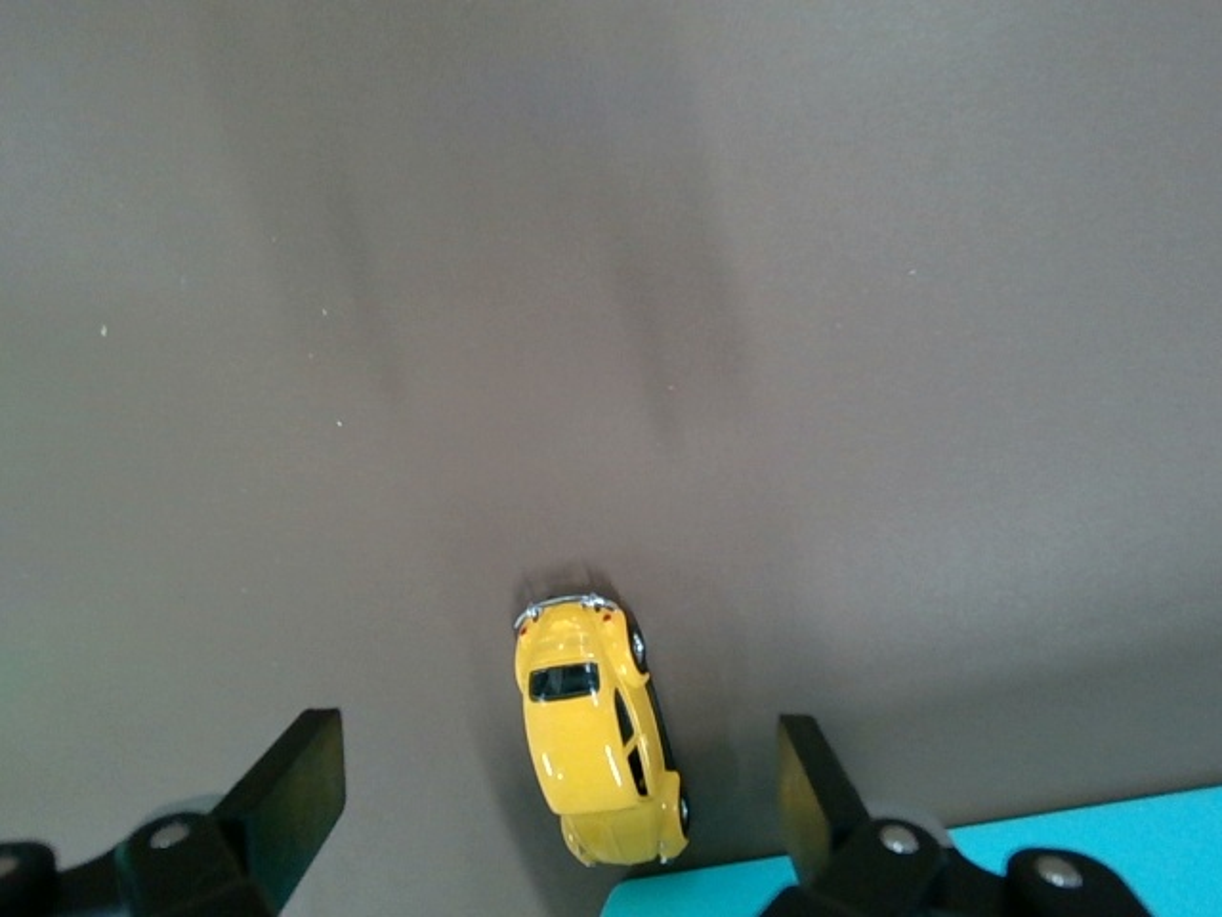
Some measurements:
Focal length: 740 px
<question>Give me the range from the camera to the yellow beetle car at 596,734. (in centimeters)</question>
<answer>25.3 centimeters</answer>
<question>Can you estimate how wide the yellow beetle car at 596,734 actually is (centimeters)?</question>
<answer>4.9 centimeters</answer>
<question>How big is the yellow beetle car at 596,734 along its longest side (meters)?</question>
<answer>0.101 meters</answer>
